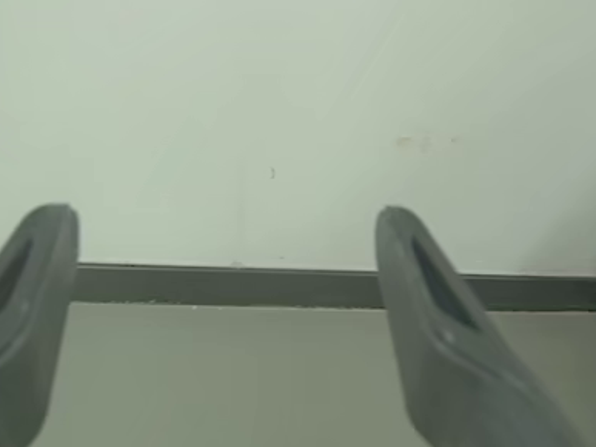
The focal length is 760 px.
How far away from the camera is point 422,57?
664mm

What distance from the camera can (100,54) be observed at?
0.621 m

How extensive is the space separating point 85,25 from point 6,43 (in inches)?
2.71

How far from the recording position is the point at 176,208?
0.728 meters

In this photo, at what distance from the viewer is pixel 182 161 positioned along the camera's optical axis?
0.696 meters

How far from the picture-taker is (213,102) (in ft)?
2.175

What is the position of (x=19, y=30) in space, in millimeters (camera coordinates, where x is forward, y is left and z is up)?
(597, 229, 160)

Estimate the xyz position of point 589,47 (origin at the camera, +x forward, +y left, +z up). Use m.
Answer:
(0.680, -0.255, 0.155)

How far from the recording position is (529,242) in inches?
31.92

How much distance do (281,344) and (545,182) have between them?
308 millimetres

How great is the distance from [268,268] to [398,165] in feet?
0.563

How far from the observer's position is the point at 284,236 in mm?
765

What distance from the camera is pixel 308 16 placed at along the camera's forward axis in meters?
0.627

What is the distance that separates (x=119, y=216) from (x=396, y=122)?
0.279m

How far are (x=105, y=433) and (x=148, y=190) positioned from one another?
0.227 metres

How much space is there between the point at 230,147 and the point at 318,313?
22.8 centimetres

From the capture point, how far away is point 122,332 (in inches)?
29.72

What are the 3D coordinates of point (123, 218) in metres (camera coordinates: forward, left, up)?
(0.725, 0.169, 0.005)
